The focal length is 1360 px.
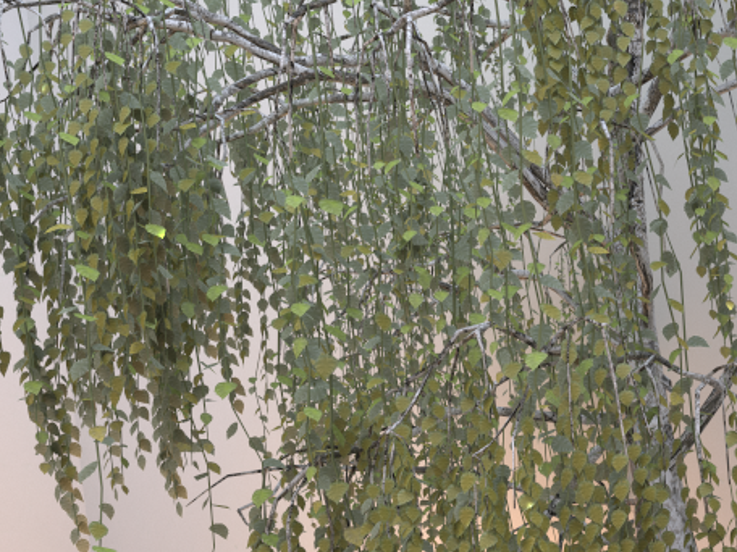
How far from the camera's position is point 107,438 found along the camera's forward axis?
1985mm

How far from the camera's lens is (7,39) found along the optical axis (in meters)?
4.74

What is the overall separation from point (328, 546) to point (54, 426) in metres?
0.53

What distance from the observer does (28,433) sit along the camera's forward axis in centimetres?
447

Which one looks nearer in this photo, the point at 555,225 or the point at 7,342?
the point at 555,225

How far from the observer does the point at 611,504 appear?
58.5 inches

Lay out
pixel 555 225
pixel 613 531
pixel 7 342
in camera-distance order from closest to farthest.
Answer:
pixel 613 531, pixel 555 225, pixel 7 342

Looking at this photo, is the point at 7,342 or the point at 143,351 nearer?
the point at 143,351

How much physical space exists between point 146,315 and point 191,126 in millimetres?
322

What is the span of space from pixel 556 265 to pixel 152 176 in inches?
62.5

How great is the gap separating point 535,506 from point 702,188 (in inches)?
21.3

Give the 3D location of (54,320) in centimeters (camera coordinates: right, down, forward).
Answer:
(-46, 8, 234)

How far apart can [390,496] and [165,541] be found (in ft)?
8.82

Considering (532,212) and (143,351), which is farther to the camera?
(143,351)

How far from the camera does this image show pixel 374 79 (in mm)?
1929

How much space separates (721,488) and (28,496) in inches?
86.7

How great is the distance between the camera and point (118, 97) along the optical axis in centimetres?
209

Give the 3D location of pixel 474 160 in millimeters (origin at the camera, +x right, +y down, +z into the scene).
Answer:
(109, -129, 1592)

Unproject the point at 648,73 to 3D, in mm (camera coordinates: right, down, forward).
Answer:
(425, -332, 2237)

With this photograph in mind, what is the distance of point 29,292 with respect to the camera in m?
2.19

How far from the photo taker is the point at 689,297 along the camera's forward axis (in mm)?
3175

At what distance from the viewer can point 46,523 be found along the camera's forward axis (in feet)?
14.6

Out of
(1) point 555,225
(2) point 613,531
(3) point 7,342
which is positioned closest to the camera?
(2) point 613,531
